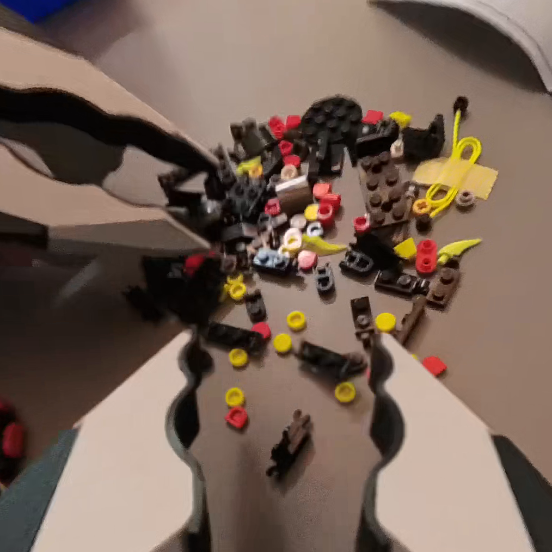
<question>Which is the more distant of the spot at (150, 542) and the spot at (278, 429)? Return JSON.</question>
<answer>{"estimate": "spot at (278, 429)"}</answer>
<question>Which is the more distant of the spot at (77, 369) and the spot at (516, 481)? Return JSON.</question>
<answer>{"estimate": "spot at (77, 369)"}</answer>
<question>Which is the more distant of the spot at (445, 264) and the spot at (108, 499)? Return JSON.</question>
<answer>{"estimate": "spot at (445, 264)"}</answer>
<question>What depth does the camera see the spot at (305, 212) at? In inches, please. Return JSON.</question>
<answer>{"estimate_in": 8.6}</answer>
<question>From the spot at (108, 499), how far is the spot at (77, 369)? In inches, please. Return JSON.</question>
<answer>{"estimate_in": 5.9}</answer>
